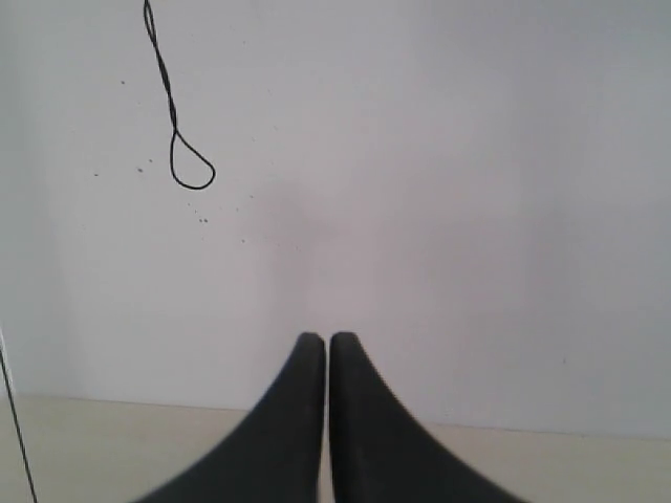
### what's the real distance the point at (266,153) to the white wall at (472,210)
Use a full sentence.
The point at (266,153) and the white wall at (472,210) sit about 24.3 cm from each other.

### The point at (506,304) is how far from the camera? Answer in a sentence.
The camera's distance to the point at (506,304) comes out to 58.9 cm.

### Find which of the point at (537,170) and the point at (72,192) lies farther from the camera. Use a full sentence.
Of the pair the point at (537,170) and the point at (72,192), the one farther out is the point at (72,192).

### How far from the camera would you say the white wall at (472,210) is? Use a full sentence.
Looking through the camera, the white wall at (472,210) is about 56.7 cm away.

